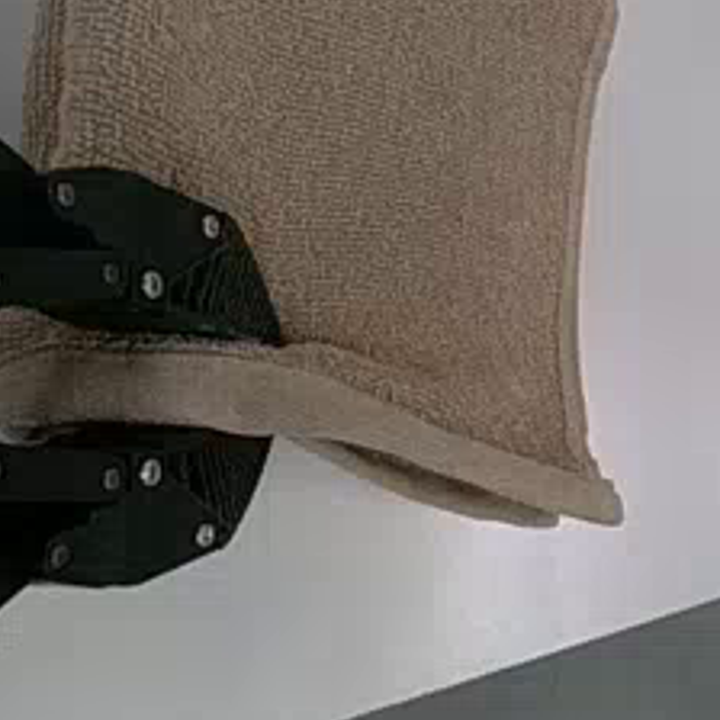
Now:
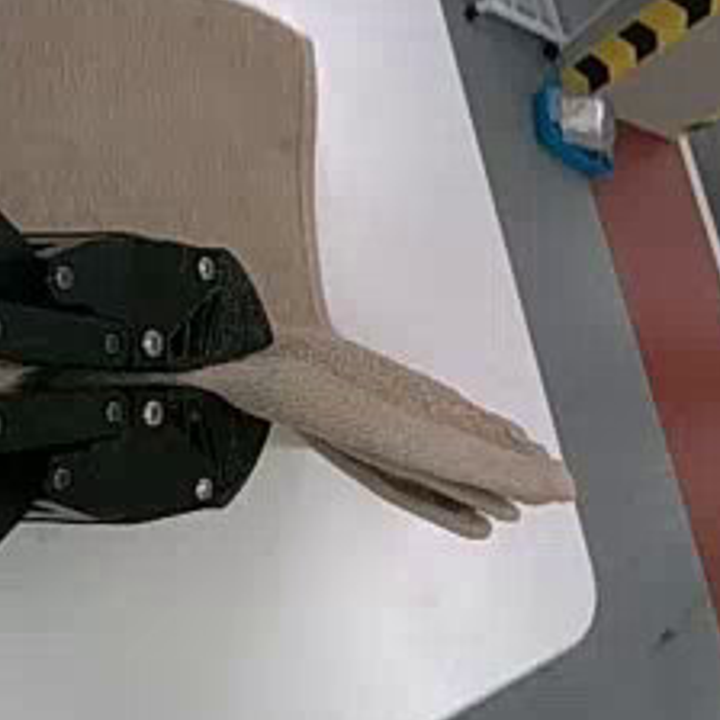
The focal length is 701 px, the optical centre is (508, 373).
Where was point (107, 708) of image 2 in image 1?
[323, 525]
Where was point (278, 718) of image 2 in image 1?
[490, 582]
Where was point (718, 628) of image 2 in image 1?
out of view
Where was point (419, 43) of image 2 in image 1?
out of view
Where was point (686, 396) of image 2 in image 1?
out of view
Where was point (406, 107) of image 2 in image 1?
out of view
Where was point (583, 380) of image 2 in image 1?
out of view
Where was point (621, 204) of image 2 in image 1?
out of view
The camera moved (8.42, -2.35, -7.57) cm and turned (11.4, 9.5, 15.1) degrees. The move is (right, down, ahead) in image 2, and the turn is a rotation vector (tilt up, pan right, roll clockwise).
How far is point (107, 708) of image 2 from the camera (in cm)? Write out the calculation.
In image 1: (323, 525)
Lens distortion: small
Without the rotation = (323, 525) rotated by (-11.4, -9.5, -15.1) degrees = (247, 759)
Shift in x = 247 - 107 = 140 px
Pixels from centre = 247 - 508 = -261 px
Depth = (focal length × move right - pixels from centre × move ahead) / shift = (701 × 8.42 - (-261) × (-7.57)) / 140 = (5902.42 - 1975.77) / 140 = 3926.65 / 140 = 28.0 cm
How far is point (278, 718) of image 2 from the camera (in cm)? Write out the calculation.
In image 1: (490, 582)
Lens distortion: small
Without the rotation = (490, 582) rotated by (-11.4, -9.5, -15.1) degrees = (447, 761)
Shift in x = 447 - 278 = 169 px
Pixels from centre = 447 - 508 = -61 px
Depth = (focal length × move right - pixels from centre × move ahead) / shift = (701 × 8.42 - (-61) × (-7.57)) / 169 = (5902.42 - 461.77) / 169 = 5440.65 / 169 = 32.2 cm
